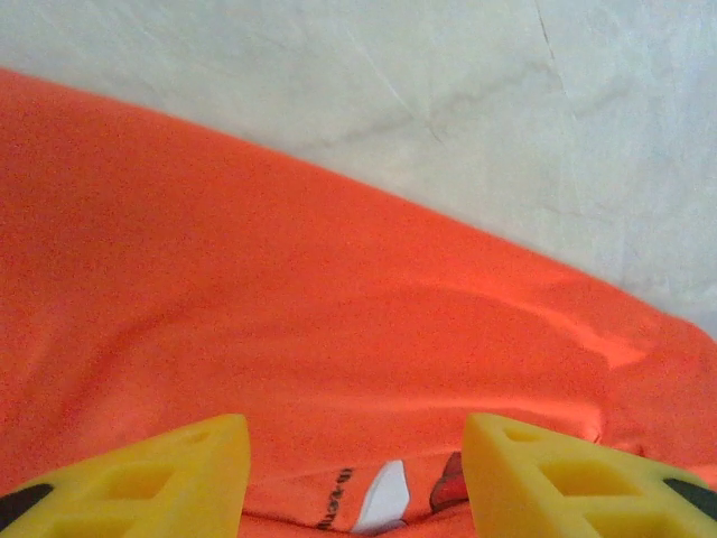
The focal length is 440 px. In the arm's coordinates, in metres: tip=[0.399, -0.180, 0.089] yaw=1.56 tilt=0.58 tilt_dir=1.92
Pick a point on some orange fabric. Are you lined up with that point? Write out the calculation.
Orange fabric: pixel (195, 275)
Going straight down, the gripper lands at: (253, 336)
Offset right in the image ~ -0.016 m
Offset up in the image ~ 0.024 m
Image right, in the arm's axes = (cos(yaw), sin(yaw)) = (cos(1.56), sin(1.56)) = (0.011, 1.000)
Image up, in the arm's axes = (-sin(yaw), cos(yaw)) = (-1.000, 0.011)
Move = offset right * image right + offset up * image up = -0.016 * (0.011, 1.000) + 0.024 * (-1.000, 0.011) = (-0.024, -0.016) m
New position = tip + move = (0.399, -0.180) + (-0.024, -0.016) = (0.375, -0.196) m
Length of the move = sqrt((-0.024)**2 + (-0.016)**2) = 0.029 m
Lined up (within 0.02 m)? 0.029 >= 0.02, so no
